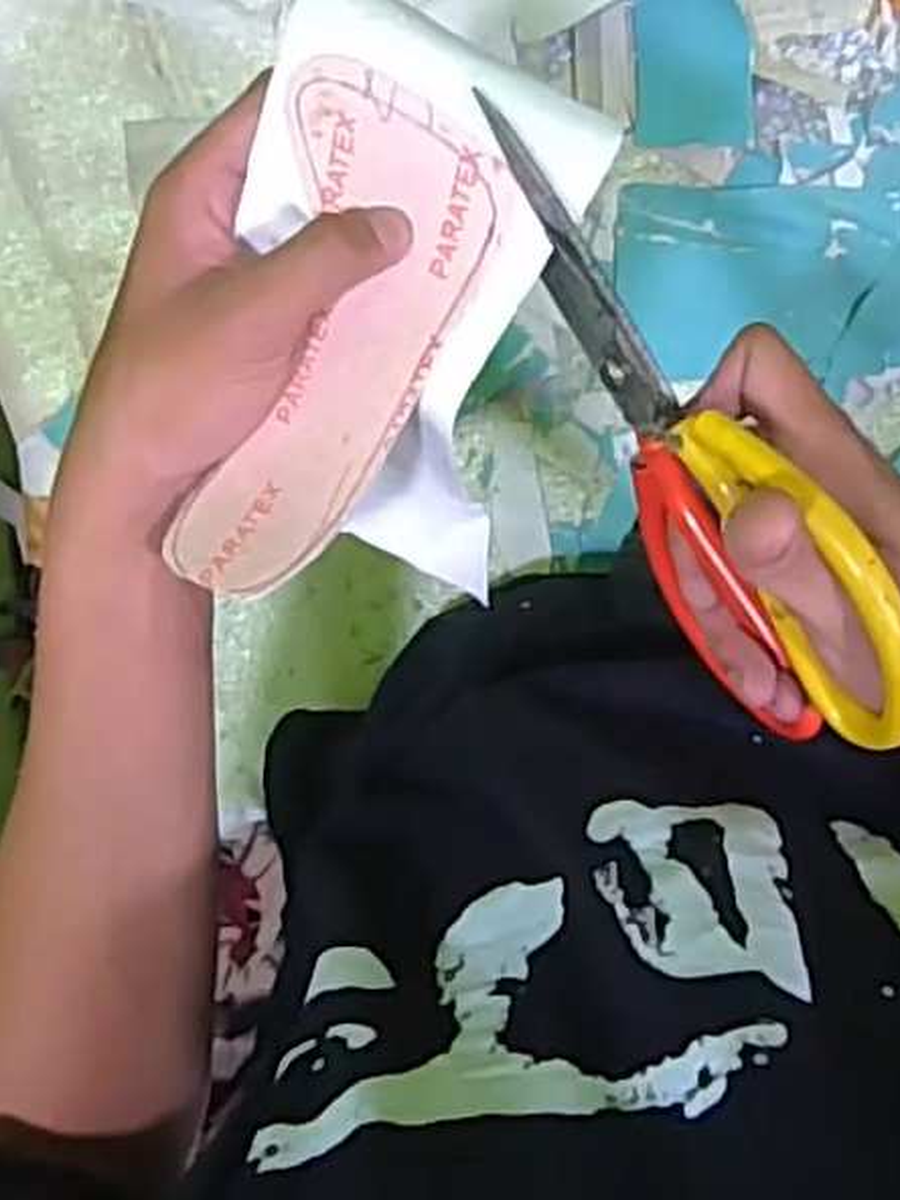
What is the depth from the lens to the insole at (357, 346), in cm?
35.3
